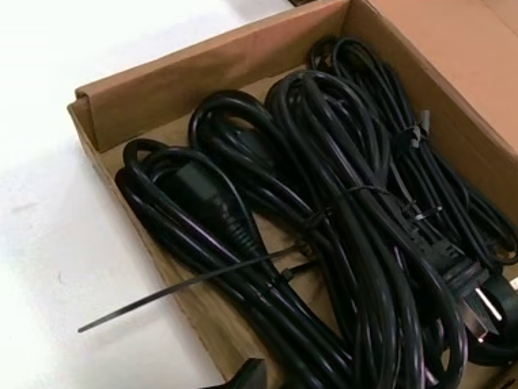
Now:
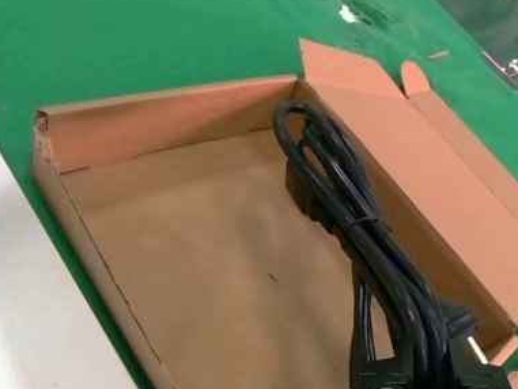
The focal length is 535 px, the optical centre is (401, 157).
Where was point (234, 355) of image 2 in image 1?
out of view
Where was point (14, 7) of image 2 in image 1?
out of view
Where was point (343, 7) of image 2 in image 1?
out of view
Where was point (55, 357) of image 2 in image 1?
out of view
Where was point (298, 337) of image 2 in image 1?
out of view
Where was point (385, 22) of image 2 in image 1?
out of view
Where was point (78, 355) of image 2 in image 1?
out of view
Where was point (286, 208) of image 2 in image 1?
out of view
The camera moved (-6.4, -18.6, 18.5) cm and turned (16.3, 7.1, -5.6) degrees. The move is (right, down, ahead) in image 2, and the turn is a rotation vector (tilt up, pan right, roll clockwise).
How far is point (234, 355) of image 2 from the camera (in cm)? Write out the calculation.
In image 1: out of view, so can't triangulate
Depth by eye ≈ 28.7 cm
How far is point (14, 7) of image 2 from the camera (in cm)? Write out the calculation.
In image 1: out of view, so can't triangulate
Depth by eye ≈ 37.2 cm
